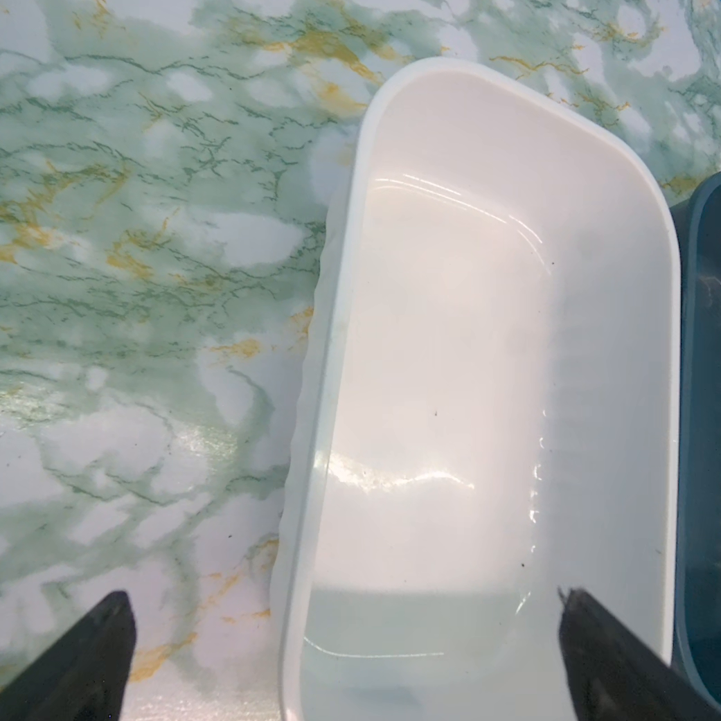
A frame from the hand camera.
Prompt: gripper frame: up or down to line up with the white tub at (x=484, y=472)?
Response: down

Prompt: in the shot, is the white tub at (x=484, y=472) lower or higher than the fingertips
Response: higher

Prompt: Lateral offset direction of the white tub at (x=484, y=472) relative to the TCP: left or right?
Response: right

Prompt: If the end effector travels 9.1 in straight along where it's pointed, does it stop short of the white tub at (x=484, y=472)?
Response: no

